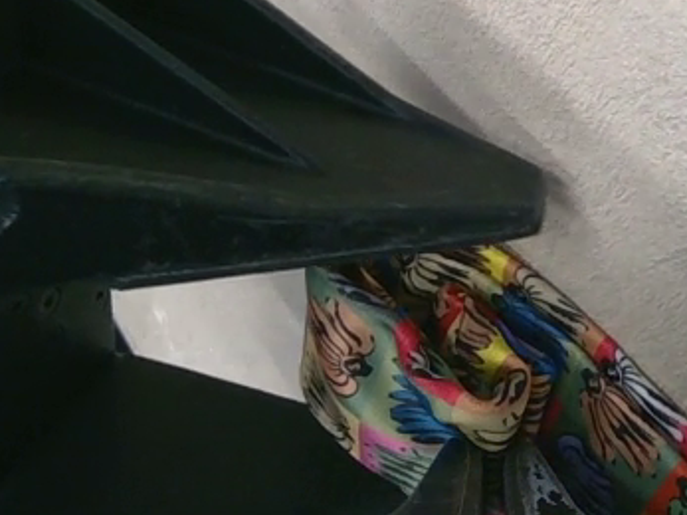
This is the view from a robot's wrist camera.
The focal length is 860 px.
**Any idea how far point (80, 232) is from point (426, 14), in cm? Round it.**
Roughly 8 cm.

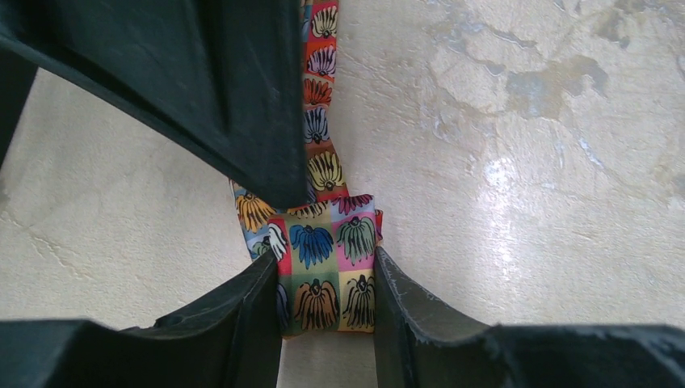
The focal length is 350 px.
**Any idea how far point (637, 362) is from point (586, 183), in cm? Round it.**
Roughly 15 cm.

